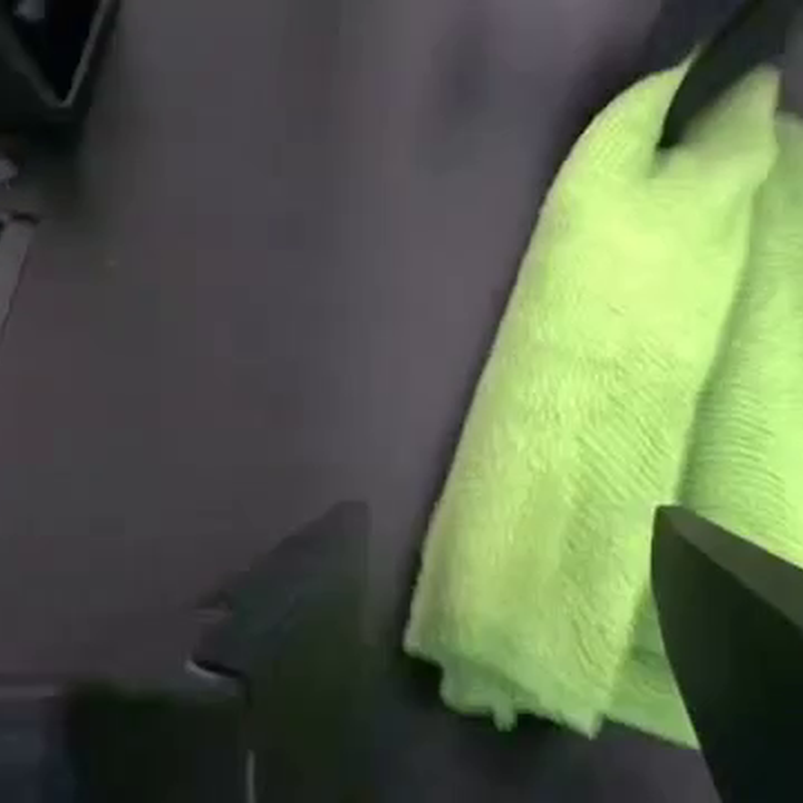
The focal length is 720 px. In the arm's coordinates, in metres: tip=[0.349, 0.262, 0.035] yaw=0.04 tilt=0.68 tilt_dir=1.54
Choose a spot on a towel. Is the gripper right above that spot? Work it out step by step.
Towel: pixel (627, 447)
Spot straight below the gripper: (496, 550)
Error right in the image ≈ 0.026 m
Error up in the image ≈ 0.020 m
Image right, in the arm's axes = (cos(yaw), sin(yaw)) = (cos(0.04), sin(0.04)) = (0.999, 0.040)
Image up, in the arm's axes = (-sin(yaw), cos(yaw)) = (-0.040, 0.999)
Move = error right * image right + error up * image up = 0.026 * (0.999, 0.040) + 0.020 * (-0.040, 0.999) = (0.025, 0.021) m
New position = tip + move = (0.349, 0.262) + (0.025, 0.021) = (0.374, 0.283) m
Distance to move = sqrt(0.025^2 + 0.021^2) = 0.033 m
Lined up (within 0.02 m)? 0.033 >= 0.02, so no
